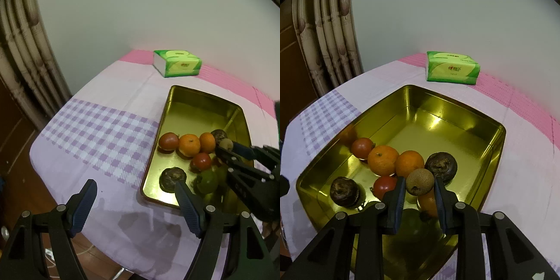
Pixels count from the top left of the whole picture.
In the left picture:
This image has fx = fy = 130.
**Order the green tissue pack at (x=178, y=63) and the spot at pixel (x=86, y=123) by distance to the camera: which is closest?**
the spot at pixel (x=86, y=123)

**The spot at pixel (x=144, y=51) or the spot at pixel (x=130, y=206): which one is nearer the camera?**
the spot at pixel (x=130, y=206)

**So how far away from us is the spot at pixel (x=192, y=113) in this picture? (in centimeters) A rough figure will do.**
around 27 cm

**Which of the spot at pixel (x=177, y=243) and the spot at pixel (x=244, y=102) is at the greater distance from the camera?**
the spot at pixel (x=244, y=102)

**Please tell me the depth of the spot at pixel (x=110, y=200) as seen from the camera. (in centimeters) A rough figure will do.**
around 18 cm

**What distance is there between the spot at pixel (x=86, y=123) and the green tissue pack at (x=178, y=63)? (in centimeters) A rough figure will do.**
around 30 cm

